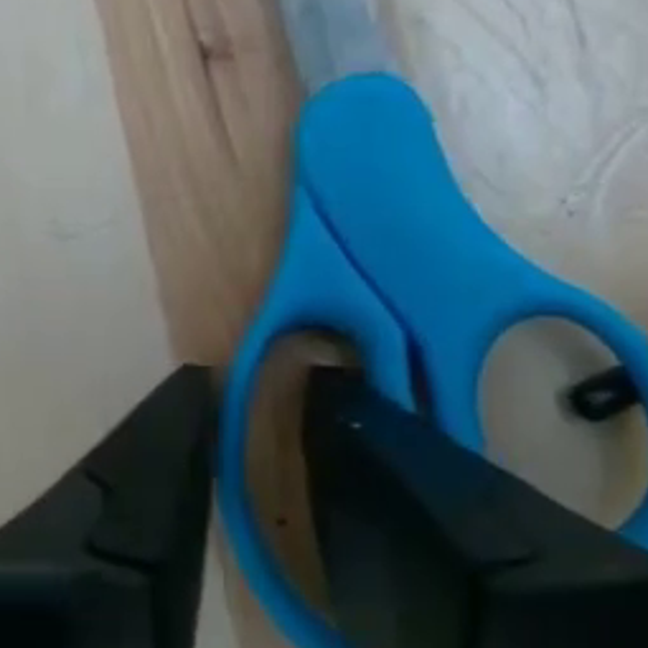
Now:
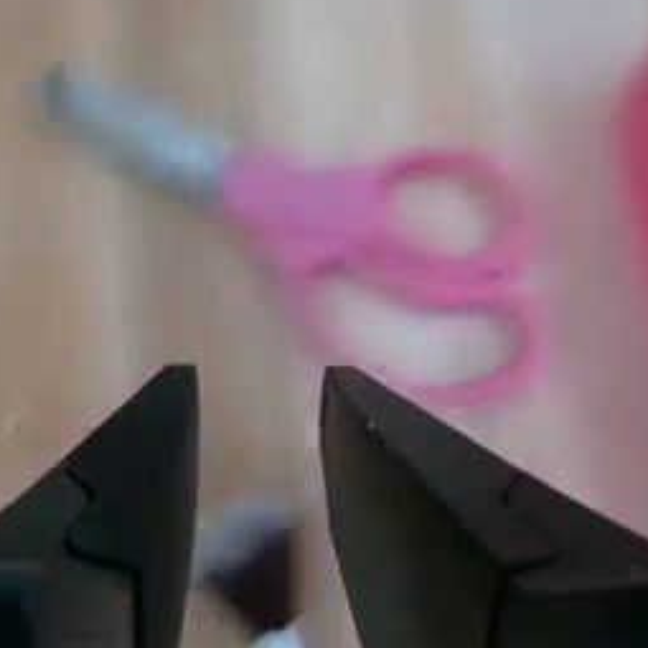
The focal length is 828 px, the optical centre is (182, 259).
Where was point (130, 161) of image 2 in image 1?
out of view
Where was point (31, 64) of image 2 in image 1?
out of view
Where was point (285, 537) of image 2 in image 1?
out of view
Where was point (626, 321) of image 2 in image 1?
out of view
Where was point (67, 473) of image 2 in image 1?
on the gripper
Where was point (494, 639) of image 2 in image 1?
on the gripper
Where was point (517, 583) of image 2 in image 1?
on the gripper
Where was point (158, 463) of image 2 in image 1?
on the gripper
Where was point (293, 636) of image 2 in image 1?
out of view
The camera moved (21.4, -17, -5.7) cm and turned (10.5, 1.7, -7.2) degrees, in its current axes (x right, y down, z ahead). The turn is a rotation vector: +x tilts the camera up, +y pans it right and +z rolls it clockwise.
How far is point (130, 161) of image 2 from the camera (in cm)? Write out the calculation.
Same point in image 1: out of view, so can't triangulate
Depth by eye ≈ 19.2 cm
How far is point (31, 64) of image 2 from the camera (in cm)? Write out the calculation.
Same point in image 1: out of view, so can't triangulate
Depth by eye ≈ 19.8 cm
